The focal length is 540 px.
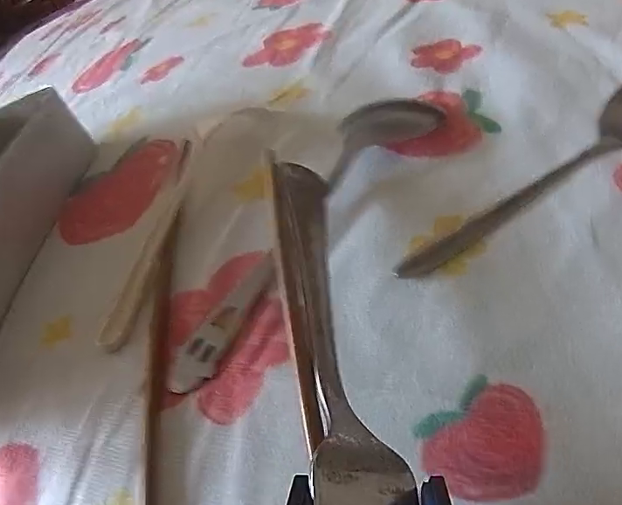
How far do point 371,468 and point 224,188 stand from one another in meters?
0.163

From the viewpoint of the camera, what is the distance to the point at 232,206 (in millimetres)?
234

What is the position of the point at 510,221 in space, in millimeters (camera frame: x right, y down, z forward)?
(68, -12, 177)

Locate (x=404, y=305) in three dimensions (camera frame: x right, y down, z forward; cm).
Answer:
(3.0, 1.7, 17.0)

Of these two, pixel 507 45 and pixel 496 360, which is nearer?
pixel 496 360

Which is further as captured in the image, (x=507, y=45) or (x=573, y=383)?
(x=507, y=45)

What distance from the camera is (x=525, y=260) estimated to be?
165 mm

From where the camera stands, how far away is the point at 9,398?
214 millimetres

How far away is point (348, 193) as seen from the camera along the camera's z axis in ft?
0.700

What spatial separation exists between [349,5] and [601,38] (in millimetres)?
169

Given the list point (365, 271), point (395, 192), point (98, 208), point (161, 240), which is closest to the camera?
point (365, 271)

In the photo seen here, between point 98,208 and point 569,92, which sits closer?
point 569,92

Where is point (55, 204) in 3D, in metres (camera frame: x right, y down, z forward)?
(-0.150, -0.034, 0.293)

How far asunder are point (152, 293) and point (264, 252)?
0.168ft

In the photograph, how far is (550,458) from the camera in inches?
4.81

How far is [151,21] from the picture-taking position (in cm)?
49.2

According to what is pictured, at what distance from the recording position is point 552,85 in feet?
0.724

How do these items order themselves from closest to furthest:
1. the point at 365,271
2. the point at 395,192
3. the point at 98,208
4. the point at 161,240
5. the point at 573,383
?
the point at 573,383 < the point at 365,271 < the point at 395,192 < the point at 161,240 < the point at 98,208

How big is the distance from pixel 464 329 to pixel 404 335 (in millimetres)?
19

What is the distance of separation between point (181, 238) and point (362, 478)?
0.152 meters

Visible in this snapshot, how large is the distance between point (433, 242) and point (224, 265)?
0.268ft

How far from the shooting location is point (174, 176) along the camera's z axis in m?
0.269

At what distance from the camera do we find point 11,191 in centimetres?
26.3
